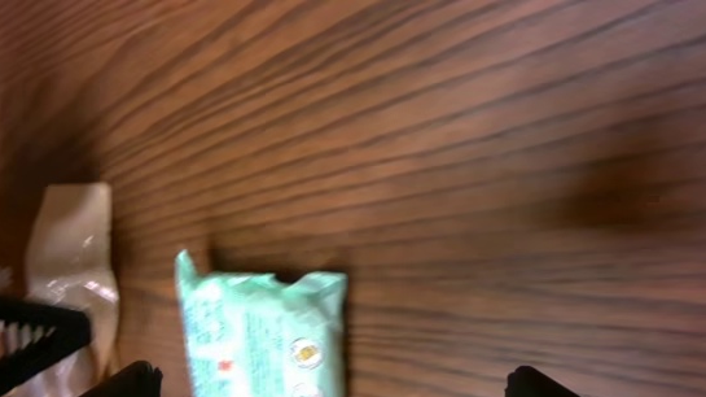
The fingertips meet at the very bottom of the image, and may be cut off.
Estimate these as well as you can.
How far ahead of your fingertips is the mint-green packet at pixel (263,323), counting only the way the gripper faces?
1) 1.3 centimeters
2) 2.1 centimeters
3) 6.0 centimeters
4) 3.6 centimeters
3
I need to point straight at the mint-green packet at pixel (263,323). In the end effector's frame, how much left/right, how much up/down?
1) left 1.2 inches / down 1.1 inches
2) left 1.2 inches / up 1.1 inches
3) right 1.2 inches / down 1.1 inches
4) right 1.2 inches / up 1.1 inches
1
